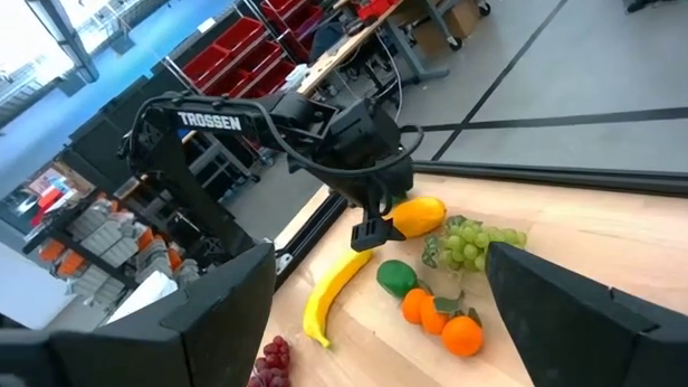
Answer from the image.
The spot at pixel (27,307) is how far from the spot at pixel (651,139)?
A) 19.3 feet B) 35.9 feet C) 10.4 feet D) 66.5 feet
A) 19.3 feet
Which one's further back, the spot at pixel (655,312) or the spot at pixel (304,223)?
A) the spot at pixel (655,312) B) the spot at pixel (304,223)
B) the spot at pixel (304,223)
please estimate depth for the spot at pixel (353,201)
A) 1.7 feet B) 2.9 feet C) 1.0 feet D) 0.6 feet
A) 1.7 feet
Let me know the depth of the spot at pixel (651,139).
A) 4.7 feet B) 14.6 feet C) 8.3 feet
A) 4.7 feet
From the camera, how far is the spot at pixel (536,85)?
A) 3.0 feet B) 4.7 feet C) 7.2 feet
C) 7.2 feet
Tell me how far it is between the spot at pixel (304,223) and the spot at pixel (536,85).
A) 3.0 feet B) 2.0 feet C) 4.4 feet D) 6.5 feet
D) 6.5 feet
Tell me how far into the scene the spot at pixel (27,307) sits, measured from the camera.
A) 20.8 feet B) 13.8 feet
B) 13.8 feet
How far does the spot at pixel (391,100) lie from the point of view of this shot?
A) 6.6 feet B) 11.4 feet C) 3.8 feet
B) 11.4 feet
